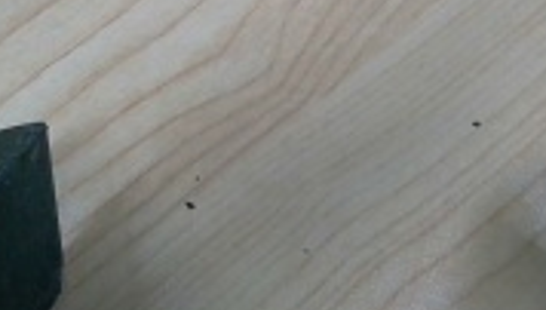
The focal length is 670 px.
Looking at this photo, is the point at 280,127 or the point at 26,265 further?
the point at 280,127

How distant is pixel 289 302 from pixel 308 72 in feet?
0.135

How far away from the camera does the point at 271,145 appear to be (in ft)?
0.364

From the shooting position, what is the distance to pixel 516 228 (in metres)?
0.105

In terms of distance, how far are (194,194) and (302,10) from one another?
41 millimetres

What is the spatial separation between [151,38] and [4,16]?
0.091 ft

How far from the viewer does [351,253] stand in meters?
0.103

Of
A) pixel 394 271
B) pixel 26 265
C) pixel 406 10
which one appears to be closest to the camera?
pixel 26 265

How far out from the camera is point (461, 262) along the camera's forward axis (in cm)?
10.2

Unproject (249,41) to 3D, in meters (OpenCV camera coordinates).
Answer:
(-0.004, -0.020, 0.121)

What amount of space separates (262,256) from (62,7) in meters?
0.060

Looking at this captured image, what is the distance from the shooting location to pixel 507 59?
0.120m

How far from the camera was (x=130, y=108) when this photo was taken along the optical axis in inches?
4.48

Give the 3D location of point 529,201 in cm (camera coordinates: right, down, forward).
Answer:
(4.1, 0.7, 10.7)

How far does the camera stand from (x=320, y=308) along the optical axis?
0.099m

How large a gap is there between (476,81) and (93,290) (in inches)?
2.89

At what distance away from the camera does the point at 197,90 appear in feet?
0.379

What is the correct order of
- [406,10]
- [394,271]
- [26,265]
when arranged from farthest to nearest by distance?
[406,10] > [394,271] > [26,265]

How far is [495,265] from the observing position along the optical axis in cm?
10.2

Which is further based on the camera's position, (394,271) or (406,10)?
(406,10)

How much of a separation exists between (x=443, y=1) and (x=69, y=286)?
0.273 feet

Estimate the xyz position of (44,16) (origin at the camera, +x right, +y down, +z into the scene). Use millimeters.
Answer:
(-42, -25, 122)

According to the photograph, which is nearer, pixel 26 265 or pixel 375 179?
pixel 26 265
